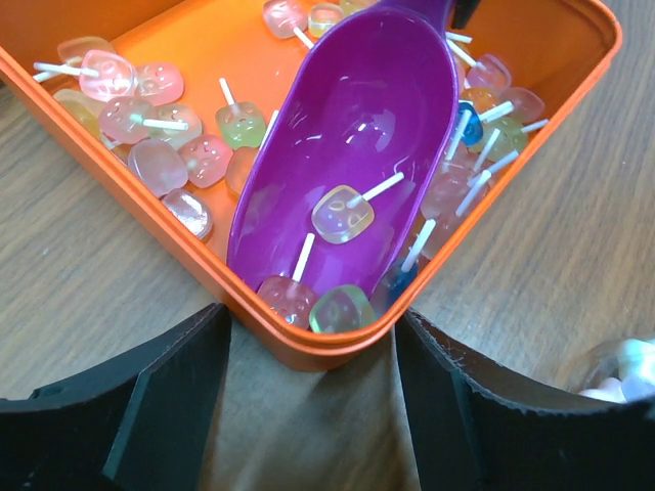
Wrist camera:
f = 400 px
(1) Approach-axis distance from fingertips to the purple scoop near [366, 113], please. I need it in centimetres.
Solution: That'd be 6.6cm.
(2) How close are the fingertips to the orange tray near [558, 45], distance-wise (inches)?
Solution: 6.6in.
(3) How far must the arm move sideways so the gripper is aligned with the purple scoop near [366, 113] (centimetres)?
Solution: My estimate is 2.2cm right.
